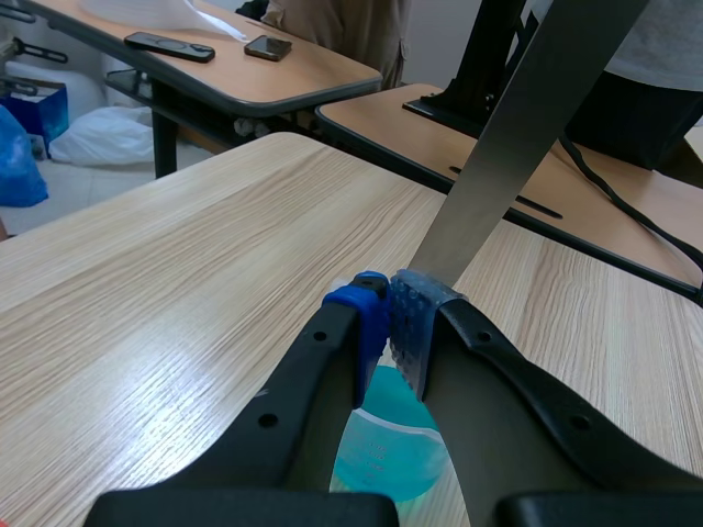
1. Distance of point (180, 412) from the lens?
0.268 meters.
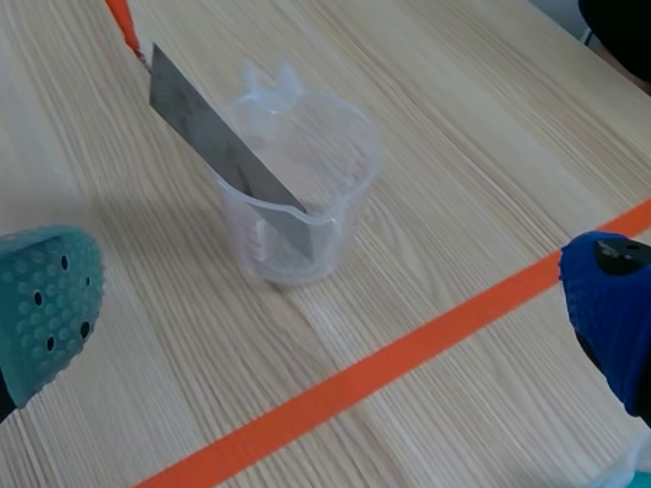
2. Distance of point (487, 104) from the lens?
0.474 meters.
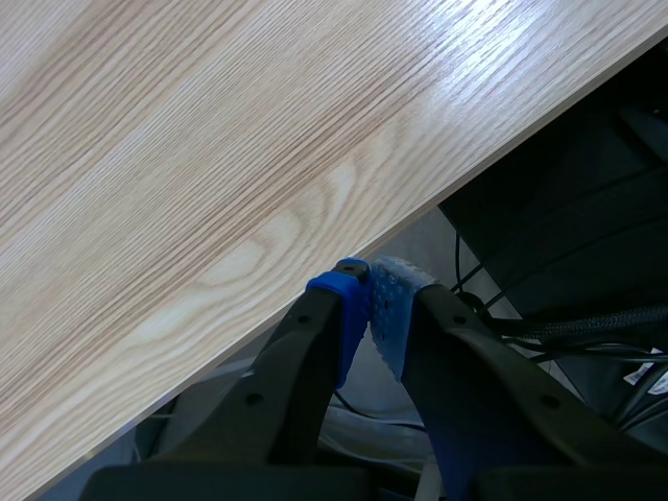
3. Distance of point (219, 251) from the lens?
0.186 meters.
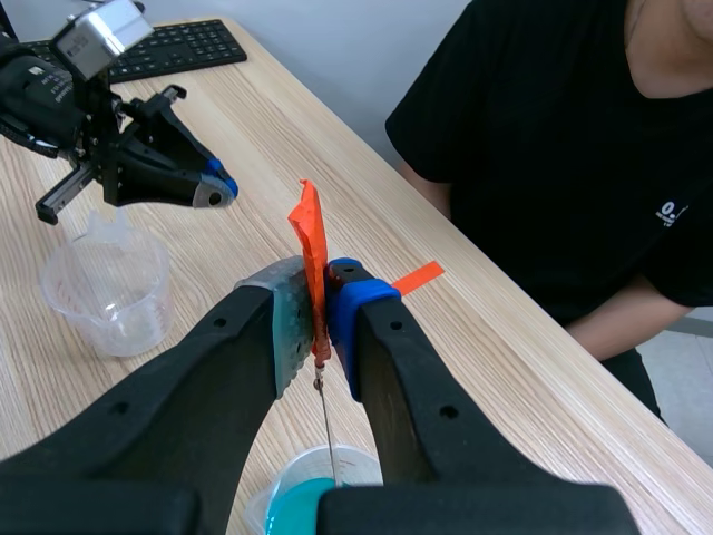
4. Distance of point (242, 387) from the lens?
0.090 meters.
